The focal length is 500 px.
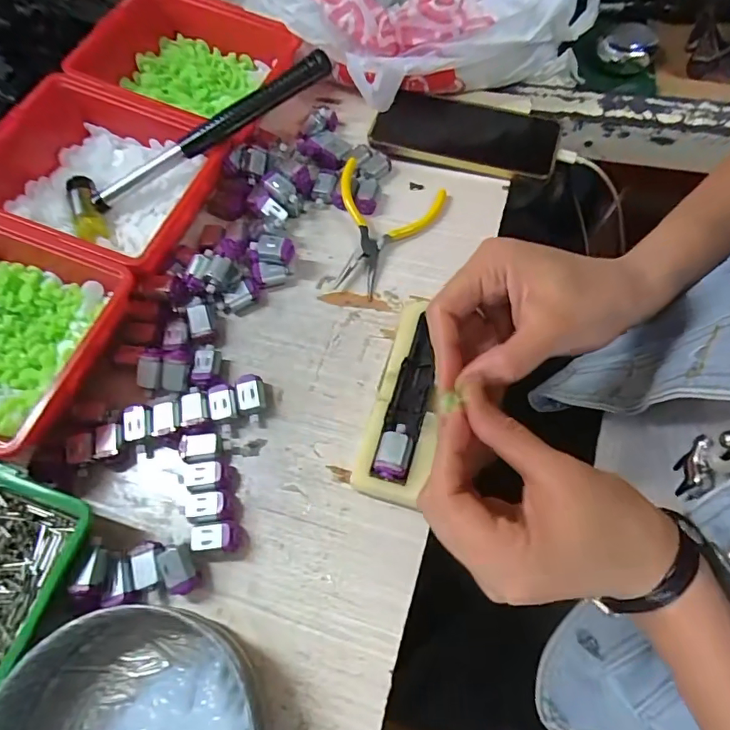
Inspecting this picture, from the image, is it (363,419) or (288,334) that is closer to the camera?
(363,419)

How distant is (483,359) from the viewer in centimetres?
24.0

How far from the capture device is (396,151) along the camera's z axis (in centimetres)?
44.5

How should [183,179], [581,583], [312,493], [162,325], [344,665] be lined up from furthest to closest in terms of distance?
[183,179], [162,325], [312,493], [344,665], [581,583]

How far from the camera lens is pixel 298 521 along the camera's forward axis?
31.6cm

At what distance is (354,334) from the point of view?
373mm

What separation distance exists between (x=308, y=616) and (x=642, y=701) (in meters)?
0.220

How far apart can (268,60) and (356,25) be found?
0.105 meters

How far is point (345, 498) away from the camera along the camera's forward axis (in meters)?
0.320

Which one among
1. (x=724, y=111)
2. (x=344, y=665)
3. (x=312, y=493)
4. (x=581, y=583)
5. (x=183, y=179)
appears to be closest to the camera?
(x=581, y=583)

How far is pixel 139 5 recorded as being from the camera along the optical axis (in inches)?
19.00

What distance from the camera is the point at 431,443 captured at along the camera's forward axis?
30.3 cm

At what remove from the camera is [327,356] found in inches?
14.45

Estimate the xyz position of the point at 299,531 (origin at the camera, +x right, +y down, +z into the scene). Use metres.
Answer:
(-0.041, 0.105, 0.313)

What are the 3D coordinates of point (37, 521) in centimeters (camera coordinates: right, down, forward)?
(-19.9, 9.6, 30.2)

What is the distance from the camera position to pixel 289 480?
1.076 ft

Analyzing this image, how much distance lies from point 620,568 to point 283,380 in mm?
237

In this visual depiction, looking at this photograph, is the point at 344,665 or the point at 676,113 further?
the point at 676,113

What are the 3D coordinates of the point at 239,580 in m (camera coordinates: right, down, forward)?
(-0.076, 0.131, 0.302)

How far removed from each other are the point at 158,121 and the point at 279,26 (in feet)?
0.507

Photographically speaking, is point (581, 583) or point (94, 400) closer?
point (581, 583)

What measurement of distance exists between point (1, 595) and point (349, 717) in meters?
0.208

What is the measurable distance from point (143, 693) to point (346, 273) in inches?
11.94
